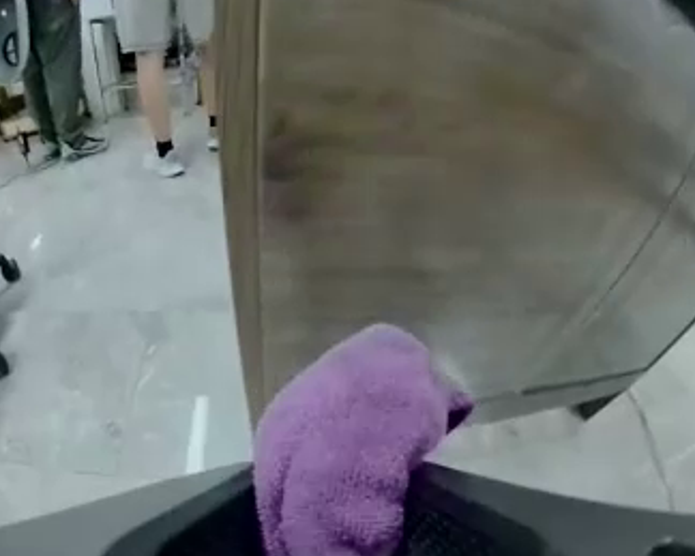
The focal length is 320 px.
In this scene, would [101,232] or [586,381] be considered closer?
[586,381]

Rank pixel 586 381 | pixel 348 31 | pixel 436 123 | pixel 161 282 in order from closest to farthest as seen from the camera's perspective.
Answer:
pixel 348 31
pixel 436 123
pixel 586 381
pixel 161 282

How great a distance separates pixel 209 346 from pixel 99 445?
1.007 feet

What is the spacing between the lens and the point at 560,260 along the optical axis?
0.264m

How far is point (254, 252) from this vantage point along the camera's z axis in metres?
0.200

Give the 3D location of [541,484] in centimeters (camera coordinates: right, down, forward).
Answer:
(41.4, 41.6, 55.1)

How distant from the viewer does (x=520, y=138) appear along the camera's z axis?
0.180 metres

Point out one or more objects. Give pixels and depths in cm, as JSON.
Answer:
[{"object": "purple cloth", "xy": [350, 466], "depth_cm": 6.8}]

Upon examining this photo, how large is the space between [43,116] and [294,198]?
2.002 metres

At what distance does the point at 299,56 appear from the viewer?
0.131 m

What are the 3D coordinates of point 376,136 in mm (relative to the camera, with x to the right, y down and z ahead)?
(16, -74, 165)

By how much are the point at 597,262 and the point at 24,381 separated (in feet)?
3.265

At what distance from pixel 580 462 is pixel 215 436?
2.607ft

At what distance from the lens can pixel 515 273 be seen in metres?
0.261

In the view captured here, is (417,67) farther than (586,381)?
No

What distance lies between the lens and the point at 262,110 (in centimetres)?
14.3

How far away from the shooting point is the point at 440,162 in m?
0.182

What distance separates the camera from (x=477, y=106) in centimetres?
16.2
